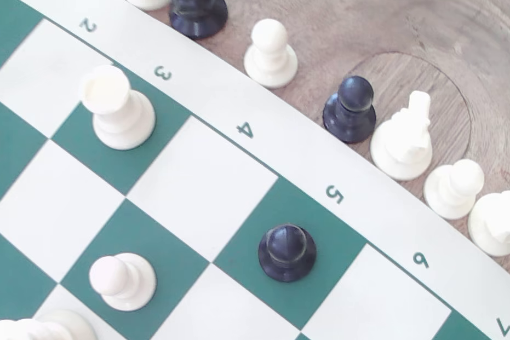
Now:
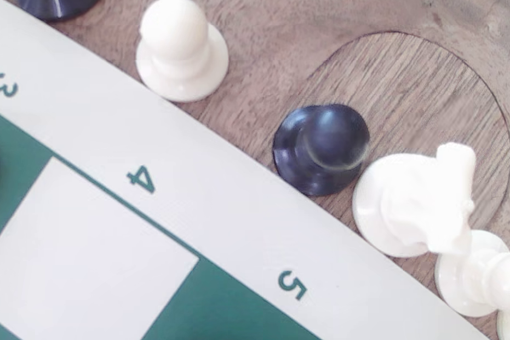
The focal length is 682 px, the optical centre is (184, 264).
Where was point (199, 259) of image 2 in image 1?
[278, 177]
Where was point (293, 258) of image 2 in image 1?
[335, 179]
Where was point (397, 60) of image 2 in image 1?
[397, 68]
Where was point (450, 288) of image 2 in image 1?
[434, 200]
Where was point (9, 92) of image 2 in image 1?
[165, 77]
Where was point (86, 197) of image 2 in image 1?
[211, 140]
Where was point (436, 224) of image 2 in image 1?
[409, 128]
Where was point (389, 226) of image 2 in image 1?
[390, 151]
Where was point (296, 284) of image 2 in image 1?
[337, 194]
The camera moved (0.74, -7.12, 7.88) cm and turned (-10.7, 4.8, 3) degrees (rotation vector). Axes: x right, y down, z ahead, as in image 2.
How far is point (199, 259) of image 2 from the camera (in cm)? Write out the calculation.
In image 1: (278, 177)
Lens distortion: small
Without the rotation = (278, 177) rotated by (10.7, -4.8, -3) degrees = (215, 40)
Parallax in y = 40 − 259 = -219 px
Pixels from centre = 40 − 264 = -224 px
Depth = (focal length × move down − pixels from centre × move ahead) ÷ parallax = (682 × (-7.12) − (-224) × 7.88) ÷ (-219) = (-4855.84 − (-1765.12)) ÷ (-219) = -3090.72 ÷ (-219) = 14.1 cm
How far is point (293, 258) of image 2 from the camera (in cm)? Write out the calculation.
In image 1: (335, 179)
Lens distortion: small
Without the rotation = (335, 179) rotated by (10.7, -4.8, -3) degrees = (273, 41)
Parallax in y = 41 − 258 = -217 px
Pixels from centre = 41 − 264 = -223 px
Depth = (focal length × move down − pixels from centre × move ahead) ÷ parallax = (682 × (-7.12) − (-223) × 7.88) ÷ (-217) = (-4855.84 − (-1757.24)) ÷ (-217) = -3098.6 ÷ (-217) = 14.3 cm
